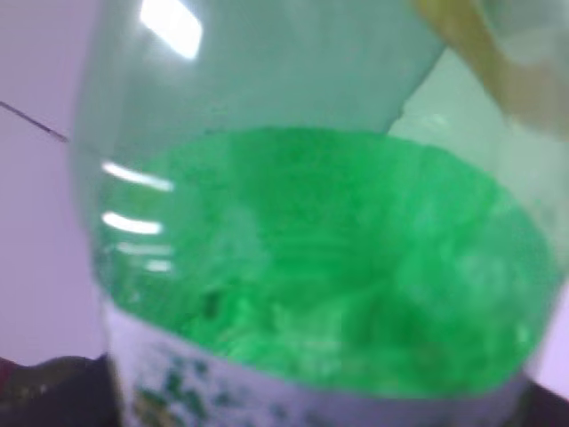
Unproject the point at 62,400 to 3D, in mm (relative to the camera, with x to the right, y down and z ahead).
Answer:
(-35, 31, 68)

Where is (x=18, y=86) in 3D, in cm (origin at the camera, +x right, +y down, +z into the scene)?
(-18.8, -8.0, 30.8)

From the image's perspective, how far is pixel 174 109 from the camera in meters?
0.219

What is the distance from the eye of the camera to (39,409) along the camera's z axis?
0.065 m

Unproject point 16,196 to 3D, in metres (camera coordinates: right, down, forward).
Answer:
(-0.202, -0.004, 0.328)

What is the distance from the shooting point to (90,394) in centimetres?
6.9

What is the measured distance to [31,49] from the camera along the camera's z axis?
30.4cm

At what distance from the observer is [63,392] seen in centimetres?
6.9

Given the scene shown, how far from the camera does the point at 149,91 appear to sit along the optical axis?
21.9 centimetres

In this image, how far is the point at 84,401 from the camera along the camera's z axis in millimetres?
67

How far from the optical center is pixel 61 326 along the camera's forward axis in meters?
0.359

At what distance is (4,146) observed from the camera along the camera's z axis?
0.316 metres
